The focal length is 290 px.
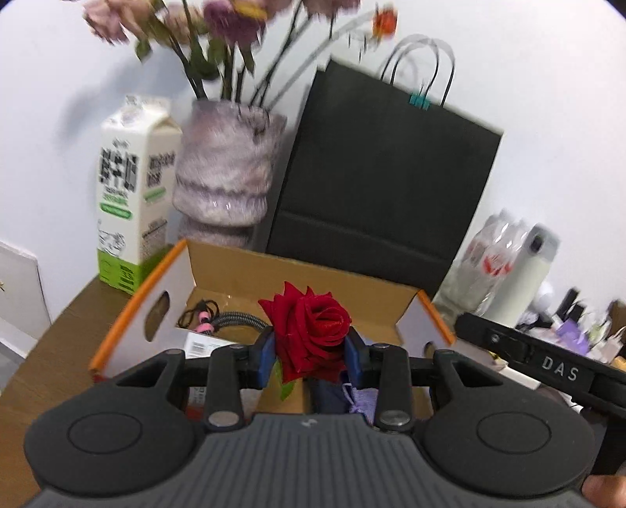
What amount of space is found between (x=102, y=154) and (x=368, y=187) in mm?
317

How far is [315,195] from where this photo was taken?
13.73 inches

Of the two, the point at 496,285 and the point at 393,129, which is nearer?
the point at 393,129

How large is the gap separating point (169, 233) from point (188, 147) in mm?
125

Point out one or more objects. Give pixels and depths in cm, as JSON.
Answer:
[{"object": "vase flowers", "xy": [230, 15], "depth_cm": 17.5}, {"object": "open cardboard box", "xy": [219, 269], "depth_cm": 36.2}]

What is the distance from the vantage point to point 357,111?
0.312m

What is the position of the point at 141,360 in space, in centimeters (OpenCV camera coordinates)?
(-14.5, 8.5, 21.0)

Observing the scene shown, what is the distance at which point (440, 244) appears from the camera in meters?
0.374

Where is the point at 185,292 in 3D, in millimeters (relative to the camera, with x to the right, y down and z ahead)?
(-153, 38, 334)

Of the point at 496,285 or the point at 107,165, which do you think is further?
the point at 496,285

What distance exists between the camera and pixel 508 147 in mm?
421

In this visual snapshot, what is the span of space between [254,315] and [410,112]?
32.4 cm

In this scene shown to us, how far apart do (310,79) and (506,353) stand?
1.379ft

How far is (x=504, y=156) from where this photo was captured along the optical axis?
0.428 meters

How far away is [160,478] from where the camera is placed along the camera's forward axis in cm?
3.6

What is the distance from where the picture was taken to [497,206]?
474 millimetres

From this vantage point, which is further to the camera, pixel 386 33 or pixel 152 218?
pixel 152 218

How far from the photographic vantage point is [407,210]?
36.1 centimetres
